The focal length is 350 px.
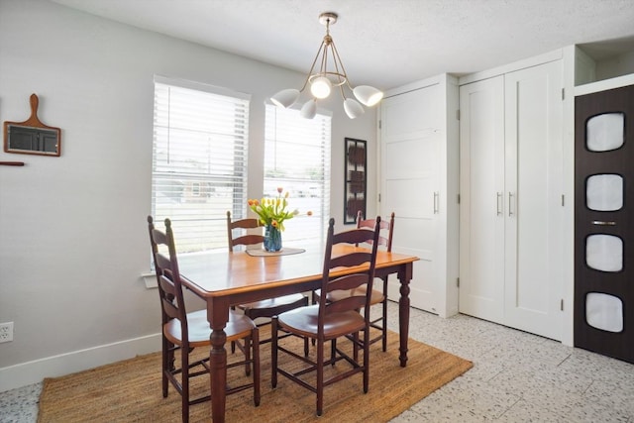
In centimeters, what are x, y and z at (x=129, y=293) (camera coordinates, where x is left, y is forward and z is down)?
(140, 258, 61)

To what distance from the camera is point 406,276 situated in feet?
7.96

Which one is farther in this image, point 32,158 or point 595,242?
point 595,242

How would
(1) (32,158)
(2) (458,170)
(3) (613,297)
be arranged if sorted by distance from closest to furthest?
(1) (32,158)
(3) (613,297)
(2) (458,170)

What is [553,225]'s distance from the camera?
297cm

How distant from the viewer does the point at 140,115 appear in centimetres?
260

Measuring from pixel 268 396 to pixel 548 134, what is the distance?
9.96ft

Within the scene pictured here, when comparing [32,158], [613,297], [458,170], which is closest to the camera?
[32,158]

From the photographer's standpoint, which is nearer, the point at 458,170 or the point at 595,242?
the point at 595,242

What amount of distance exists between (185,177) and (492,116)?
114 inches

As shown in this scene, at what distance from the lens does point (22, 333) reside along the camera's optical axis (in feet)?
7.26

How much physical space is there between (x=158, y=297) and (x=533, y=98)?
360cm

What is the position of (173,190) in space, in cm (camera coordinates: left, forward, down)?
(115, 279, -17)

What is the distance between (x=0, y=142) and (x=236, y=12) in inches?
66.3

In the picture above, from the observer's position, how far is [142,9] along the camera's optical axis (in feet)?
7.65

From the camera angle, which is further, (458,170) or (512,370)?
(458,170)

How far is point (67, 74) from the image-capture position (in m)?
2.32

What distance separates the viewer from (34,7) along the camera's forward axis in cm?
220

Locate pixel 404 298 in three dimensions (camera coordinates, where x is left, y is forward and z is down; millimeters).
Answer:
(-619, 2455, 616)

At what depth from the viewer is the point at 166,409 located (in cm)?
194

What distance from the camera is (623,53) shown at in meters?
2.99

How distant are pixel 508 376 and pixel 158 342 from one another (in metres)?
2.55

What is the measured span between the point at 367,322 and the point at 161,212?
1.78 metres
